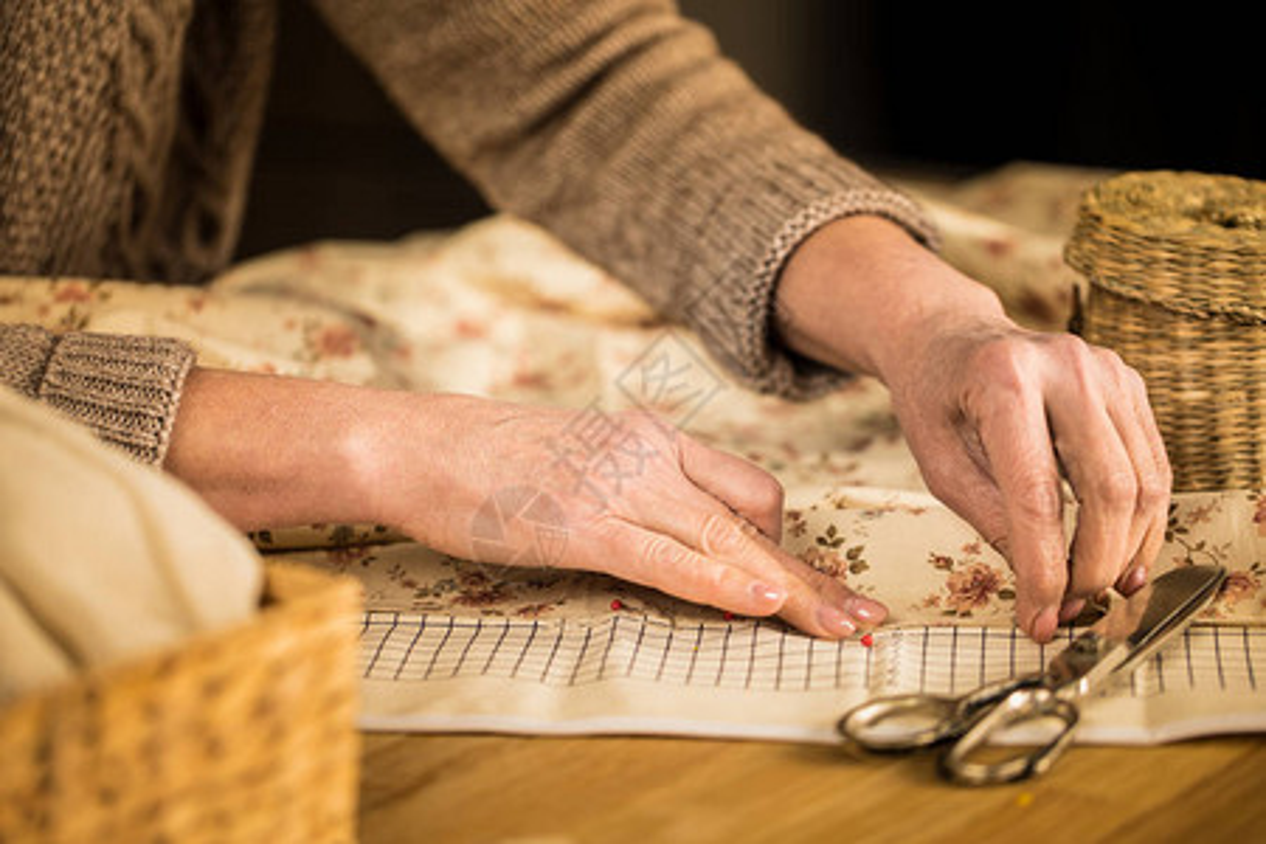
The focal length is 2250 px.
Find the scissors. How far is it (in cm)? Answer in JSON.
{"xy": [1036, 687], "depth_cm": 96.0}
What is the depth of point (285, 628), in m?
0.790
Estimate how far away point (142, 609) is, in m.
0.800
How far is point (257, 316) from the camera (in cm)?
140.1
